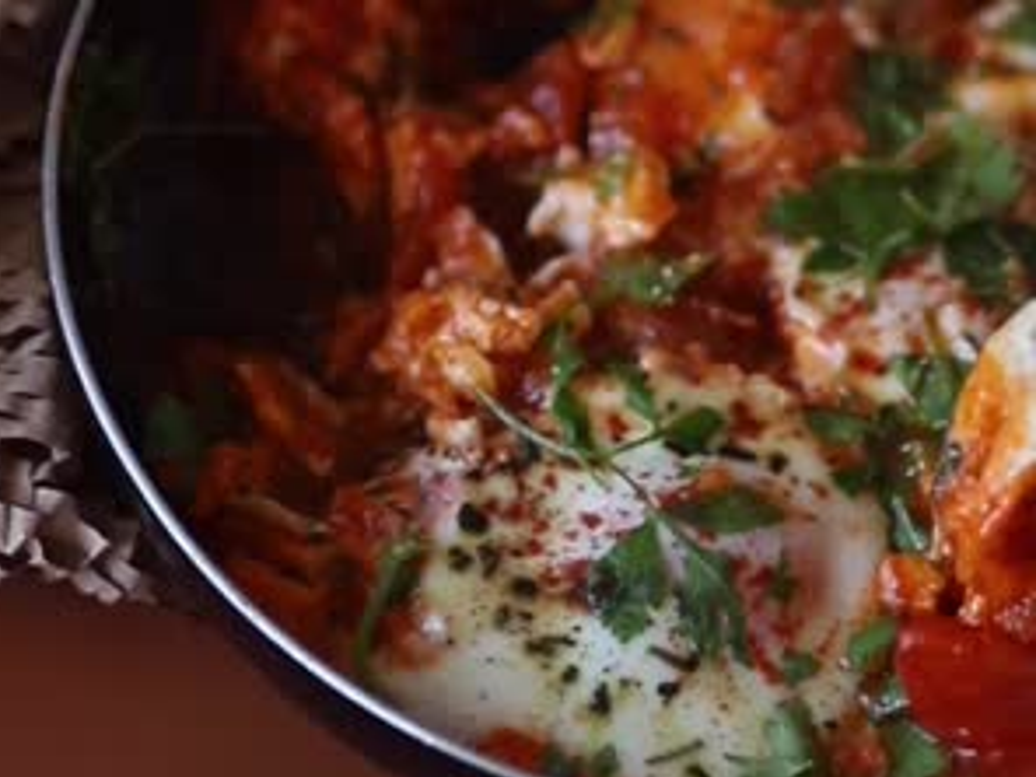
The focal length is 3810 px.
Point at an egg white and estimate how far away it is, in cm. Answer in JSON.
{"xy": [638, 684], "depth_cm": 59.8}
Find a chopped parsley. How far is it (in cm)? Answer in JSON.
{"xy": [386, 600], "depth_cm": 60.9}
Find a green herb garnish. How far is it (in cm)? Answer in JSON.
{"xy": [901, 201], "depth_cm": 64.6}
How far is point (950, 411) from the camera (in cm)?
62.1
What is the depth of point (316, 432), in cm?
63.2
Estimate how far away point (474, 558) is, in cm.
61.3
